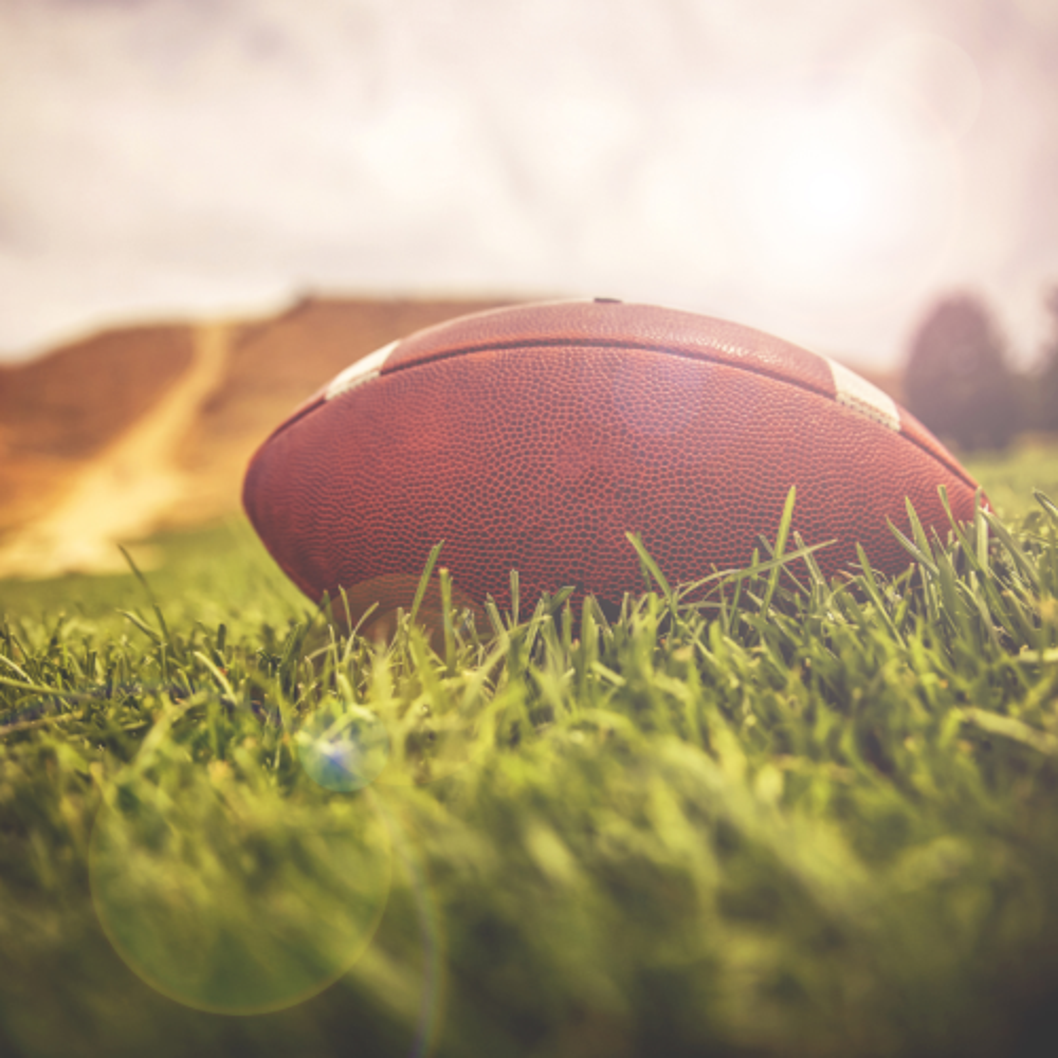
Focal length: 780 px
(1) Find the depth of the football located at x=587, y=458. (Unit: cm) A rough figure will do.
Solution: 28 cm.
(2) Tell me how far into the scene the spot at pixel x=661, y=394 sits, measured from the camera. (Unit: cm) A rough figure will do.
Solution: 28 cm.
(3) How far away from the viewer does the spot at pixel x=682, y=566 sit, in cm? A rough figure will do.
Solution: 28 cm.
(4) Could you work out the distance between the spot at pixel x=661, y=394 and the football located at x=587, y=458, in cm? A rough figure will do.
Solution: 4 cm.
